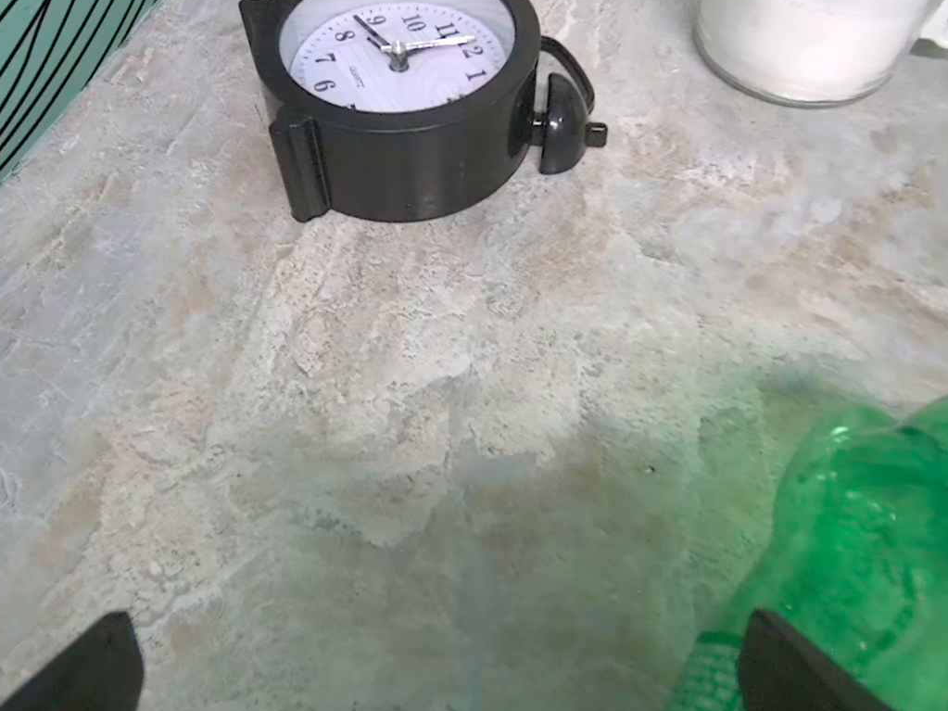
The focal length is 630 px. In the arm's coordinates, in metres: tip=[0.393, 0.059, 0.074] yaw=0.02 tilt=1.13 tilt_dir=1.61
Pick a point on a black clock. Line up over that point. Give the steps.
Black clock: pixel (399, 47)
Spot straight below the gripper: (445, 695)
Gap right in the picture ≈ -0.013 m
Gap up in the picture ≈ 0.186 m
Picture right, in the arm's axes = (cos(yaw), sin(yaw)) = (cos(0.02), sin(0.02)) = (1.000, 0.020)
Picture up, in the arm's axes = (-sin(yaw), cos(yaw)) = (-0.020, 1.000)
Move = gap right * picture right + gap up * picture up = -0.013 * (1.000, 0.020) + 0.186 * (-0.020, 1.000) = (-0.017, 0.186) m
Goal = tip + move = (0.393, 0.059) + (-0.017, 0.186) = (0.376, 0.245) m
Length of the move = sqrt((-0.017)^2 + 0.186^2) = 0.187 m
Lined up already (within 0.02 m)? 0.187 >= 0.02, so no
